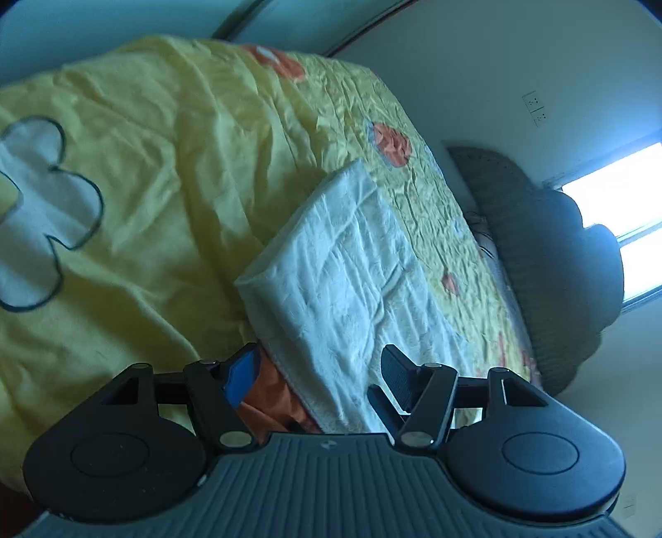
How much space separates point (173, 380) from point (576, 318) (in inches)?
86.15

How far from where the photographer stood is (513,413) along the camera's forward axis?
0.062 meters

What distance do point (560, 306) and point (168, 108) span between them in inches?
82.18

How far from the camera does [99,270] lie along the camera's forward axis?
10.2cm

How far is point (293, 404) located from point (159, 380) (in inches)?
3.71

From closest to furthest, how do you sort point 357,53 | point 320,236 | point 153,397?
point 153,397, point 320,236, point 357,53

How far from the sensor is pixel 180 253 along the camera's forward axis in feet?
0.466

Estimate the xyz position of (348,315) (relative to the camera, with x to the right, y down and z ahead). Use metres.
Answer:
(0.013, 0.025, 0.197)

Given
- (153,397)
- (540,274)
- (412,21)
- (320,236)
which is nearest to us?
(153,397)

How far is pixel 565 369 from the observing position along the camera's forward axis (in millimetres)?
1730

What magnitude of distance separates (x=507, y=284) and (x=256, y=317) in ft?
5.295

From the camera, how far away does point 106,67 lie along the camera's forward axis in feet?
0.398

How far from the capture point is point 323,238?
7.82 inches

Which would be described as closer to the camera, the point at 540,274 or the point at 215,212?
the point at 215,212

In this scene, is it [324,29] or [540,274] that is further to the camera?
[540,274]

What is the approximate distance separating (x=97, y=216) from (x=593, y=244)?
1.967m

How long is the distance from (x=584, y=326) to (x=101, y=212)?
2308 mm

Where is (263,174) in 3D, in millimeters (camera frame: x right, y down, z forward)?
(-46, -72, 207)

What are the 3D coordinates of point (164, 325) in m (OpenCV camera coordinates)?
(-0.071, 0.021, 0.119)

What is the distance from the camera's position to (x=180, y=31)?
0.528 m

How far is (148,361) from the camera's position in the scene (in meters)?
0.114

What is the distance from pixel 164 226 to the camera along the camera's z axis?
13.6cm

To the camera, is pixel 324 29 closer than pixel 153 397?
No
